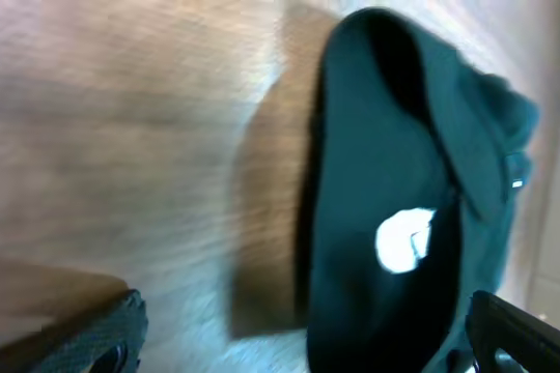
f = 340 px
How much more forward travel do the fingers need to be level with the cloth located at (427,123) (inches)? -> 3.4
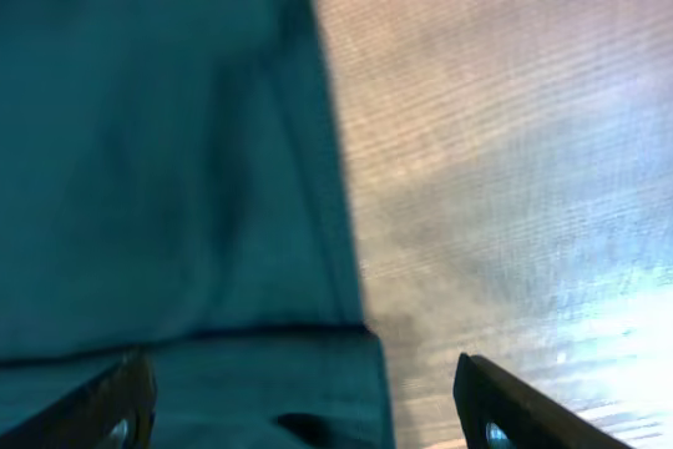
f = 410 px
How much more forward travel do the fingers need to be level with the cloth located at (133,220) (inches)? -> 4.1
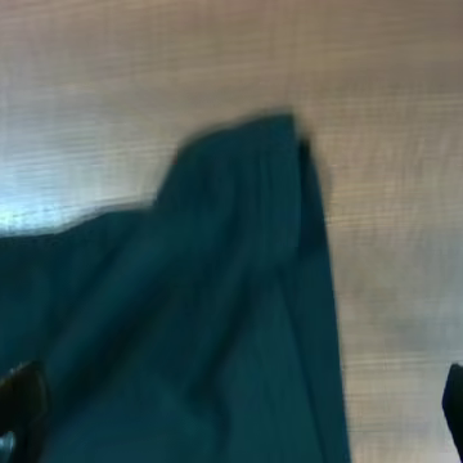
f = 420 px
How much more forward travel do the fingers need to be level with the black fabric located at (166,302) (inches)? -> 4.0
